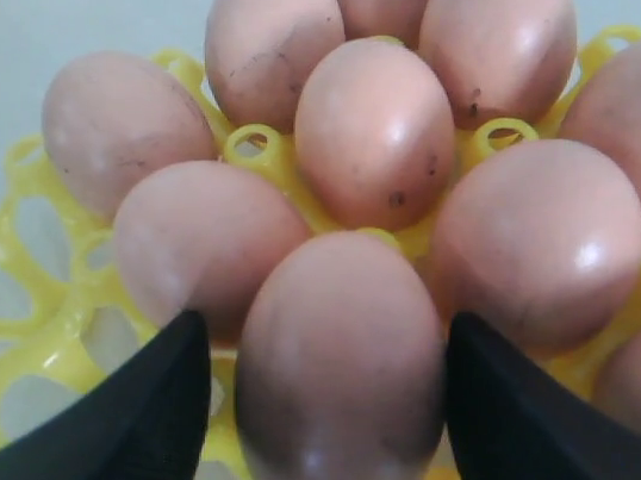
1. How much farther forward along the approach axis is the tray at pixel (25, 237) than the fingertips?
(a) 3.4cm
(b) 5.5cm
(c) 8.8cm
(c)
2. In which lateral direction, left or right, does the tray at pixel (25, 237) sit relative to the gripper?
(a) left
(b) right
(a)
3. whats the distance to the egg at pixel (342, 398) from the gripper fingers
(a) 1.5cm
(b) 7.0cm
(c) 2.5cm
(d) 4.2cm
(c)
